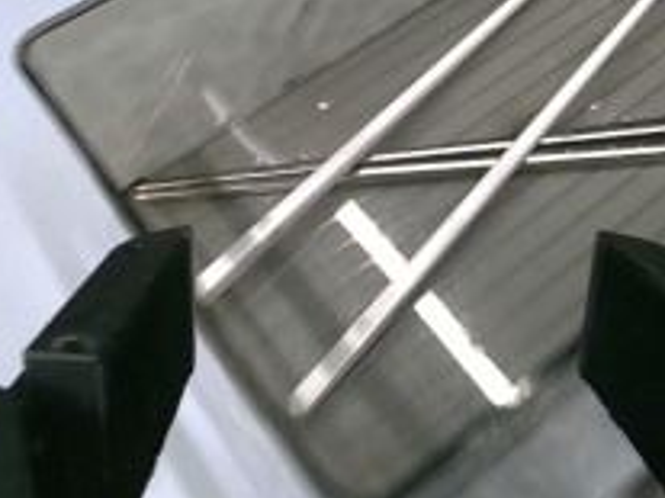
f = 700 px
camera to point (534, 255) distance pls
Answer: It's 22.6 centimetres away.
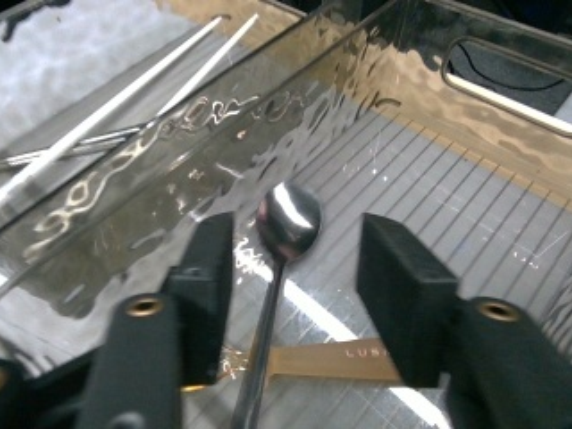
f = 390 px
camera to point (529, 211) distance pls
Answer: It's 22.5 centimetres away.
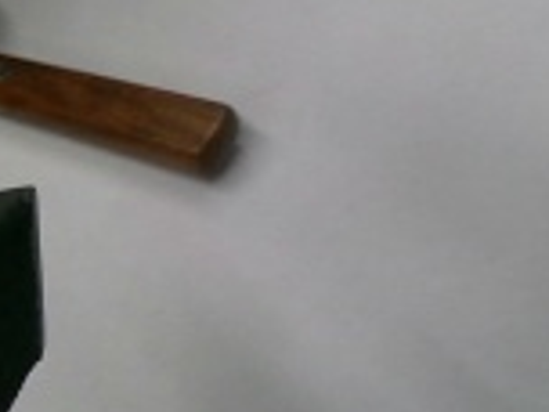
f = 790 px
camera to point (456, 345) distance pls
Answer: It's 13.8 centimetres away.
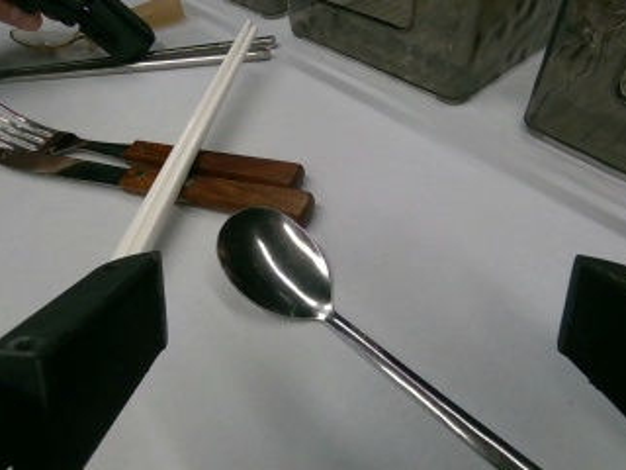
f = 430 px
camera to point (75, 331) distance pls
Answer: It's 6.2 centimetres away.
